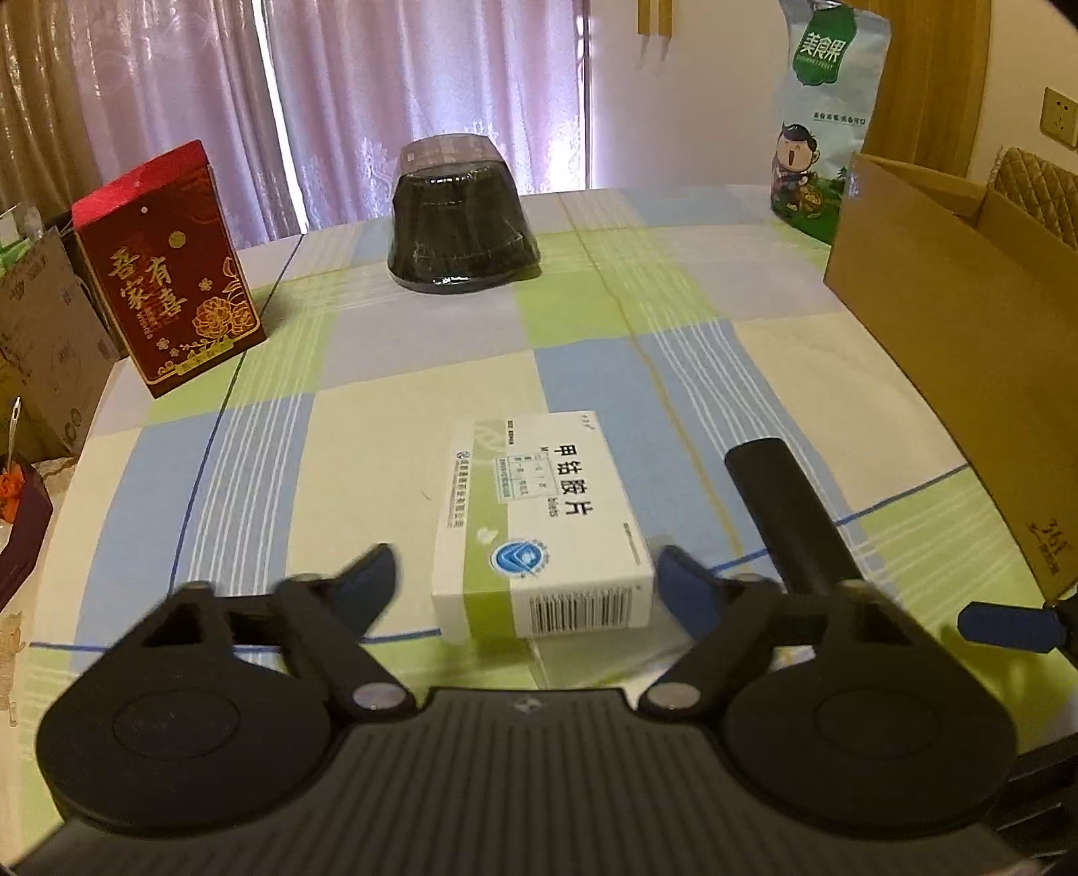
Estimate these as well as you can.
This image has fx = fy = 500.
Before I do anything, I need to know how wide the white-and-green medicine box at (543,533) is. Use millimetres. 70 millimetres
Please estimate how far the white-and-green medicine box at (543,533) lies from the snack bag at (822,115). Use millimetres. 486 millimetres
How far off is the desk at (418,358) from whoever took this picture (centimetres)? 32.3 centimetres
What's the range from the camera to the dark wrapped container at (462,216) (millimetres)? 352 millimetres
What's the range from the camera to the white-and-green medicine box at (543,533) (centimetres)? 16.9 centimetres
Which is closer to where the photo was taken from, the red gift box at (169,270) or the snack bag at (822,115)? the red gift box
